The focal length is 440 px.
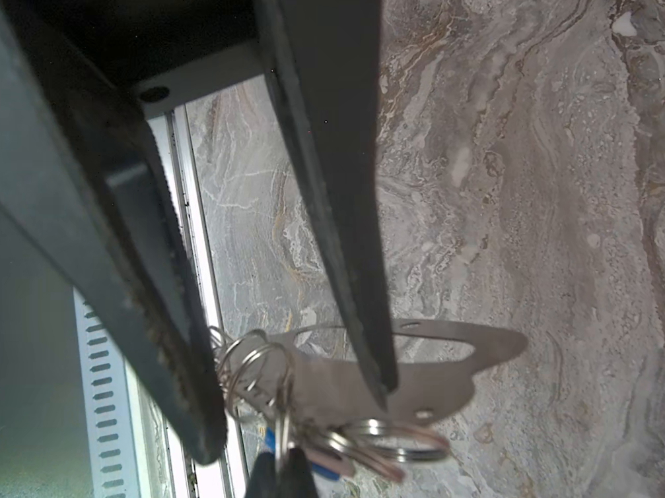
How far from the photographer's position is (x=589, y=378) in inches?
14.55

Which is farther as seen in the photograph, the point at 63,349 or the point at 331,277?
the point at 63,349

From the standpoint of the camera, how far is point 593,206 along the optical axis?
0.39 metres

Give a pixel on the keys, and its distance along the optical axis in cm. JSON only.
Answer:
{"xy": [282, 431], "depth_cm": 9.3}

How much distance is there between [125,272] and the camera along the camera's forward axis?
6.4 cm

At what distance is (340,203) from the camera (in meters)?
0.07

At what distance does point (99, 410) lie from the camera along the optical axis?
36.7 cm

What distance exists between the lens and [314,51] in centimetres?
6.2

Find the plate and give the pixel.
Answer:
(431, 377)

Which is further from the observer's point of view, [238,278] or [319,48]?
[238,278]

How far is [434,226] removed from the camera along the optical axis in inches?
15.12

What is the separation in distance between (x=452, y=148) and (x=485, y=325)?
0.14 meters

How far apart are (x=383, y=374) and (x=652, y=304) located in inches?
14.81

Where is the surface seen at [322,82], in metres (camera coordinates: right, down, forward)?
(-0.002, -0.023, 0.063)

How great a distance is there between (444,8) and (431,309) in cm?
25.2

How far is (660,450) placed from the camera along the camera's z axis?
0.36m

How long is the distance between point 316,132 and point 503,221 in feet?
1.14

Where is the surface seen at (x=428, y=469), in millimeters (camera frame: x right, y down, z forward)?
(70, 156, 362)

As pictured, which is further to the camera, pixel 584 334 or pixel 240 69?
pixel 584 334
